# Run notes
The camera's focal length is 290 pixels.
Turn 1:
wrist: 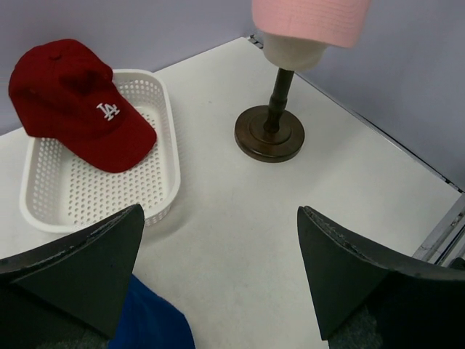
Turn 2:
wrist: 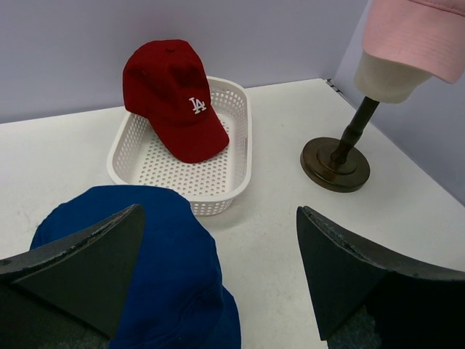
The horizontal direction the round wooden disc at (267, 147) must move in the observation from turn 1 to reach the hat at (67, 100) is left.
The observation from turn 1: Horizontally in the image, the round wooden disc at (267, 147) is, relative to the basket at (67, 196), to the right.
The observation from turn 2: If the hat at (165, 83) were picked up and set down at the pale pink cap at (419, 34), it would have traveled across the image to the right.
